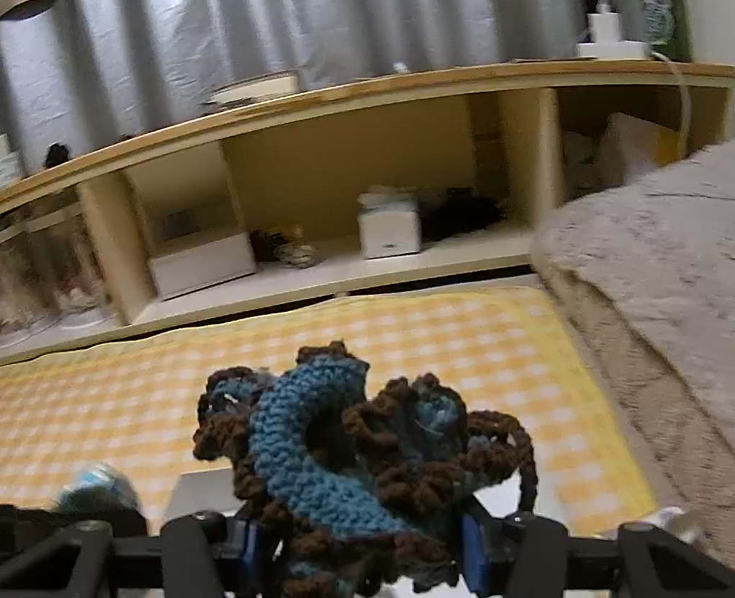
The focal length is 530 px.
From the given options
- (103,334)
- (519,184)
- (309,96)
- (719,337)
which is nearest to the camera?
(719,337)

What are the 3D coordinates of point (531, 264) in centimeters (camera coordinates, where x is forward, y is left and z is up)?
(75.7, -23.9, 5.4)

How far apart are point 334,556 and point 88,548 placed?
47 millimetres

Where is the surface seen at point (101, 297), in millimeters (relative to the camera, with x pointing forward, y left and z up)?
(861, 470, 12)

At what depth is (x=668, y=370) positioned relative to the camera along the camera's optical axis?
42.3 centimetres

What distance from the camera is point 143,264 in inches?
34.63

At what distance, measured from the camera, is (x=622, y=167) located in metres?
0.826

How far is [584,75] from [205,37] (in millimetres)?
706

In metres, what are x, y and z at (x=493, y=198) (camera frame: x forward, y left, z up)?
(0.987, -0.240, 0.194)

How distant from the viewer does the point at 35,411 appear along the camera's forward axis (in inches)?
26.17

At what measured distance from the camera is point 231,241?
0.883m

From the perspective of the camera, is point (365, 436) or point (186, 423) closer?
point (365, 436)

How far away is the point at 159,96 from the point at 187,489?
2.703 feet

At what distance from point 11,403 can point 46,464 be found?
217 mm

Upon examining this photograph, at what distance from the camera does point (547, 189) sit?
0.772 meters

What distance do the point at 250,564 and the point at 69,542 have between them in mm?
34

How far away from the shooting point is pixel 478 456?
0.112 meters

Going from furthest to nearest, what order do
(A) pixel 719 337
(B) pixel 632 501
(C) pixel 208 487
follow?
(C) pixel 208 487, (B) pixel 632 501, (A) pixel 719 337

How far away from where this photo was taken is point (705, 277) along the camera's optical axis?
1.258ft

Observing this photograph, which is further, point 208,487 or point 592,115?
point 592,115

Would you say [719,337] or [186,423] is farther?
[186,423]

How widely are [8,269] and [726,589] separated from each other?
110.1cm

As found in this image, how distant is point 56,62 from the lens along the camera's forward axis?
3.044 feet
